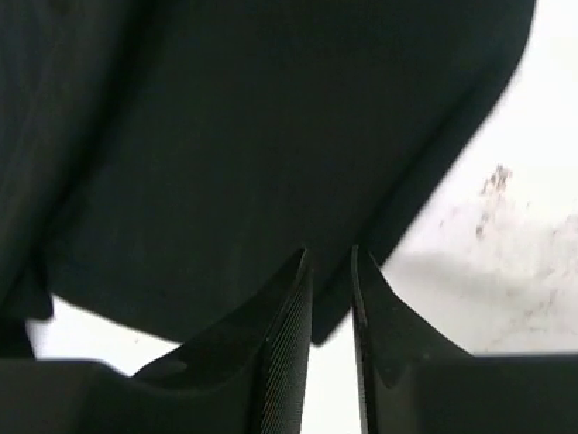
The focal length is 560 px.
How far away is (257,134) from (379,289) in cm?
12.3

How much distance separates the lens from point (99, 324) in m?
0.305

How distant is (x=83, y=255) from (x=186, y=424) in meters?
0.265

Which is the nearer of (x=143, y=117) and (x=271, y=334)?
(x=271, y=334)

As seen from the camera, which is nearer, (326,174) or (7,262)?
(326,174)

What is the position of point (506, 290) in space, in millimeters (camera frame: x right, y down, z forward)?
(70, 24, 173)

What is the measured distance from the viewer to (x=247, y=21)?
0.713 ft

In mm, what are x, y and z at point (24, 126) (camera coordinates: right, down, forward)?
(-141, -49, 310)

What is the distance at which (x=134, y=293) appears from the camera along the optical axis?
28.0cm

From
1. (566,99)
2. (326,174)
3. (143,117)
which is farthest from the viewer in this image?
(143,117)

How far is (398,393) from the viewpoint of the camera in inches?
1.62

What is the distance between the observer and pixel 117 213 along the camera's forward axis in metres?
0.277

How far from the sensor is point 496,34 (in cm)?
16.3

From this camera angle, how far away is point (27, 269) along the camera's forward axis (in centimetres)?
31.4

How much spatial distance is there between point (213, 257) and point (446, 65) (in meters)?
0.128

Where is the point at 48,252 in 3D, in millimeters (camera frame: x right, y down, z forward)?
(-127, 19, 310)

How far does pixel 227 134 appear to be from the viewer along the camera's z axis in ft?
0.757

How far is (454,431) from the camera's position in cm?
3.1

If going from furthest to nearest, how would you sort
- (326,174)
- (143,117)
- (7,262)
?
(7,262) > (143,117) > (326,174)

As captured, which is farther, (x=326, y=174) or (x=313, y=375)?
(x=313, y=375)

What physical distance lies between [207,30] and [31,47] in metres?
0.129

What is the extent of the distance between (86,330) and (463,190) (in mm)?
224

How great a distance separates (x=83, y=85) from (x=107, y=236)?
74 mm
